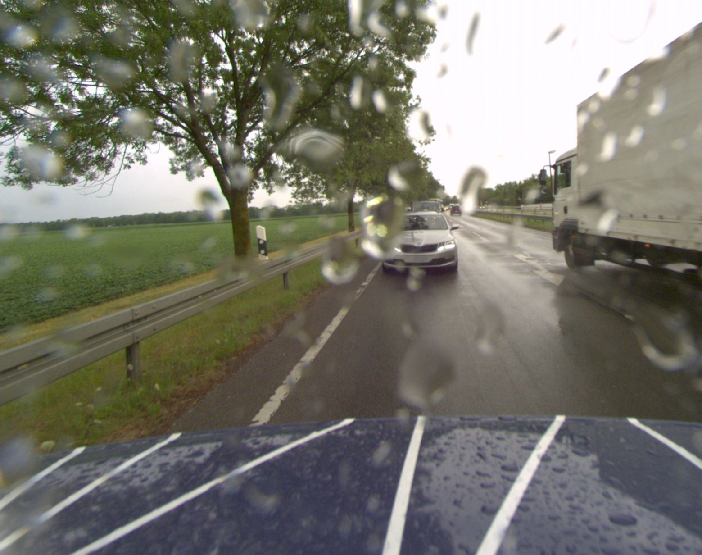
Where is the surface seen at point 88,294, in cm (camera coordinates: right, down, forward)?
(-941, 45, 1742)

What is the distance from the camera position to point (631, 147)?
4982 millimetres

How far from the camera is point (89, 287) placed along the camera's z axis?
61.2 ft

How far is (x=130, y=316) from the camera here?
1283 cm

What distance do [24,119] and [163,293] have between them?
7371 millimetres

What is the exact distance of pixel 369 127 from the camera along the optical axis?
54.5ft

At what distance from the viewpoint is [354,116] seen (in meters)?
17.2

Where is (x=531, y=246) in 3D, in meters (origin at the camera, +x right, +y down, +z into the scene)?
(6.89, -1.11, 14.60)

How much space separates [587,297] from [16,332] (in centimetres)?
1483

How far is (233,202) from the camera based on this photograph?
13.6m

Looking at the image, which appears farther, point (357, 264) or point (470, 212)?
point (470, 212)

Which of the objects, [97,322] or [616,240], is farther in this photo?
[97,322]

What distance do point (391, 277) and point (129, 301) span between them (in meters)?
10.3

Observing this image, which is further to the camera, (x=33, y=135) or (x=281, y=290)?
(x=33, y=135)

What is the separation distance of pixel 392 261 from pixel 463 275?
1.84 m

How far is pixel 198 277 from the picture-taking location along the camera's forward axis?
68.6 ft

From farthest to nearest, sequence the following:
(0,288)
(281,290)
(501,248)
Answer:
(0,288) → (501,248) → (281,290)

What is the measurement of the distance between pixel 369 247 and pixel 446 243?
6.99 meters

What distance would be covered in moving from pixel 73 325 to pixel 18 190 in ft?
12.5

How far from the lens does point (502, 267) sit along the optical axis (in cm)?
991

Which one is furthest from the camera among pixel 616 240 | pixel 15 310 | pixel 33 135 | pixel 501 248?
pixel 15 310

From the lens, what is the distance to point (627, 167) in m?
5.15

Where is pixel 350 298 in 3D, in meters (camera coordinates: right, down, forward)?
(0.07, 0.37, 7.90)
